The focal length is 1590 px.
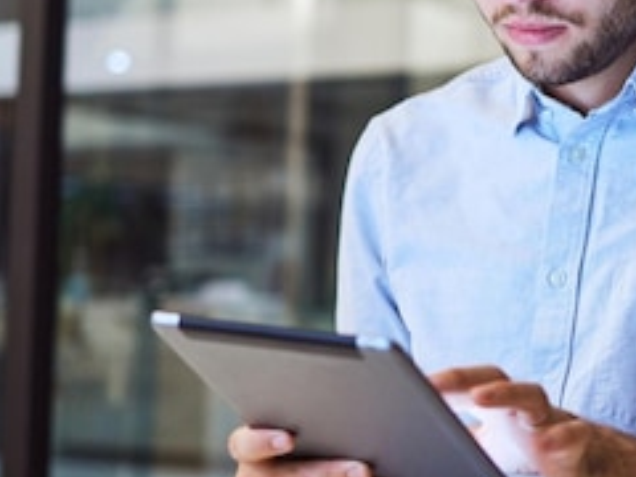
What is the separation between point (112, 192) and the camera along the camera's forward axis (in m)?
3.18

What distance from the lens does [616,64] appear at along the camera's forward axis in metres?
1.48

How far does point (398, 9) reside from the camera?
2976 millimetres

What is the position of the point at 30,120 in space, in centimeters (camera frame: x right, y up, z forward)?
(-48, 20, 271)

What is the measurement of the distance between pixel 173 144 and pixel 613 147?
1.81m

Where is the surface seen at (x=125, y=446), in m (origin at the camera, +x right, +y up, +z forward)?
(-0.38, -0.41, 3.21)

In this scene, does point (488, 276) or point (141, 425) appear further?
point (141, 425)

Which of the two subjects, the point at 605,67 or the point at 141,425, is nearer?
the point at 605,67

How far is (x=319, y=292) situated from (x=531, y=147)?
1548mm

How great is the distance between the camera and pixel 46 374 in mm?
2732

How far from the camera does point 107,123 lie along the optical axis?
3216 mm

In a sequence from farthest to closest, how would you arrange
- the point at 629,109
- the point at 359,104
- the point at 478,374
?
the point at 359,104
the point at 629,109
the point at 478,374

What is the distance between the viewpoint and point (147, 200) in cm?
317

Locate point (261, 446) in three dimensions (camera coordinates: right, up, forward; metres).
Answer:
(-0.04, -0.15, 1.16)

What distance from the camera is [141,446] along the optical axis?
10.5 ft

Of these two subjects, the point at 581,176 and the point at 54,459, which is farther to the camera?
the point at 54,459

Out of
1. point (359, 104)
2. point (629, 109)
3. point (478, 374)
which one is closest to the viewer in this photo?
point (478, 374)

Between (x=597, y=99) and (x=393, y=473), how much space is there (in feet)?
1.72

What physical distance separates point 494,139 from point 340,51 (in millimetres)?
1531

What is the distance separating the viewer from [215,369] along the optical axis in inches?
44.4

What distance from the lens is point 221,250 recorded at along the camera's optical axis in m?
3.11

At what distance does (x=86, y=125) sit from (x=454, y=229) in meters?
1.82

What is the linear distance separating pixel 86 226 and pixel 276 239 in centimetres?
38
